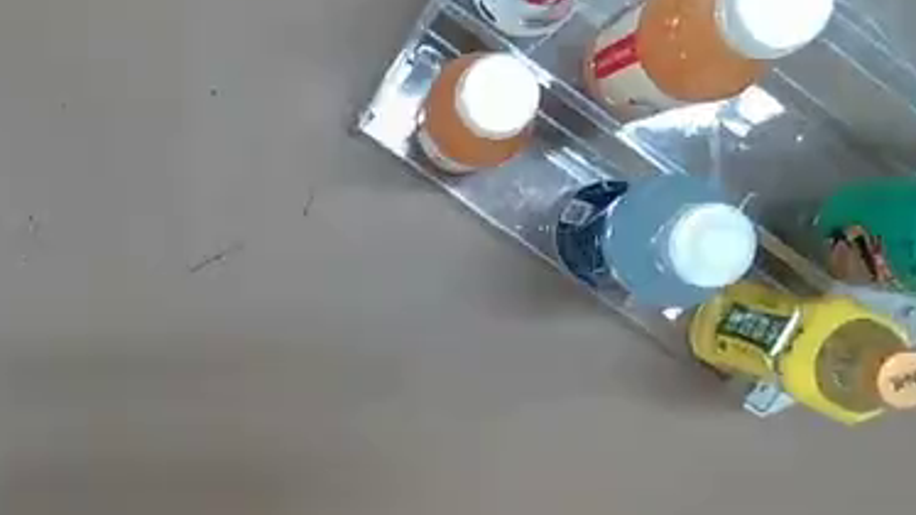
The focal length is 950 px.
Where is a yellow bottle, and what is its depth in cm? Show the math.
Location: (843, 359)
Edge pixels: (793, 398), (838, 295)
Span in the image = √((838 − 793)² + (398 − 295)²) = 112 px
Real span ≈ 6.2 cm
Depth = focal length × real span ÷ span in the image = 950 × 6.2 ÷ 112 = 52.6 cm
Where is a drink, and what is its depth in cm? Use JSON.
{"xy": [709, 33], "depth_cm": 38.7}
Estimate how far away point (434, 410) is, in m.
0.679
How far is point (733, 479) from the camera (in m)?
0.686
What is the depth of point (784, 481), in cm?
68.6
